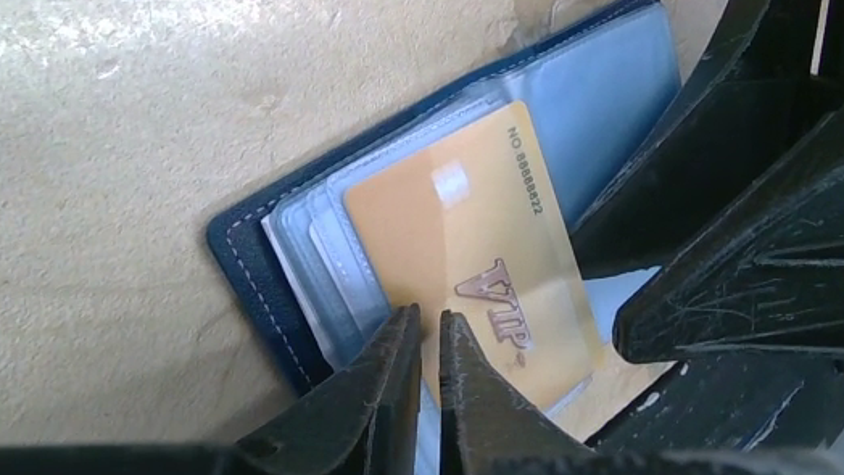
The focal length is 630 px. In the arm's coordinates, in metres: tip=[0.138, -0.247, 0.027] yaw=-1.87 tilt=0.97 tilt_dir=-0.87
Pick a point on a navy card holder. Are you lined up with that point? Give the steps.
Navy card holder: pixel (258, 250)
Going straight down, the gripper lands at: (390, 310)
Error right in the picture ≈ -0.036 m
Error up in the picture ≈ 0.019 m
Picture right, in the arm's axes = (cos(yaw), sin(yaw)) = (cos(-1.87), sin(-1.87)) = (-0.295, -0.956)
Picture up, in the arm's axes = (-sin(yaw), cos(yaw)) = (0.956, -0.295)
Move = error right × picture right + error up × picture up = -0.036 × (-0.295, -0.956) + 0.019 × (0.956, -0.295) = (0.029, 0.029) m
Target = tip + move = (0.138, -0.247) + (0.029, 0.029) = (0.167, -0.218) m
Length of the move = √(0.029² + 0.029²) = 0.041 m
Lined up (within 0.02 m)? 0.041 ≥ 0.02, so no
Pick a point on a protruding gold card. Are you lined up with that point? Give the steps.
Protruding gold card: pixel (469, 263)
Going straight down, the gripper lands at: (390, 310)
Error right in the picture ≈ 0.014 m
Error up in the picture ≈ 0.013 m
Picture right, in the arm's axes = (cos(yaw), sin(yaw)) = (cos(-1.87), sin(-1.87)) = (-0.295, -0.956)
Picture up, in the arm's axes = (-sin(yaw), cos(yaw)) = (0.956, -0.295)
Move = error right × picture right + error up × picture up = 0.014 × (-0.295, -0.956) + 0.013 × (0.956, -0.295) = (0.008, -0.017) m
Target = tip + move = (0.138, -0.247) + (0.008, -0.017) = (0.146, -0.264) m
Length of the move = √(0.008² + (-0.017)²) = 0.019 m
Lined up (within 0.02 m)? 0.019 < 0.02, so yes
